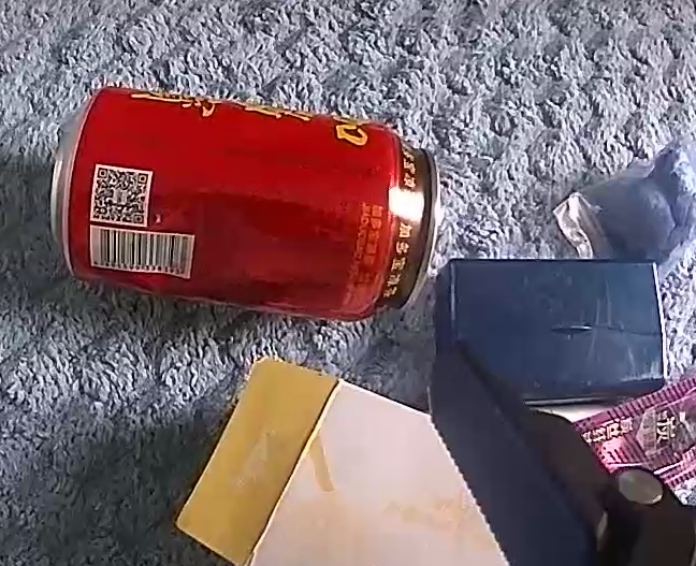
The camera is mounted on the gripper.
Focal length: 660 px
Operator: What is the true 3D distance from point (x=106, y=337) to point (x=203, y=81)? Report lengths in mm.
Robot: 118 millimetres
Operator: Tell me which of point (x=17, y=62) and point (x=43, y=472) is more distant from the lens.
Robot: point (x=17, y=62)
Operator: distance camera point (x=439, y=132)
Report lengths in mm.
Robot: 281 millimetres
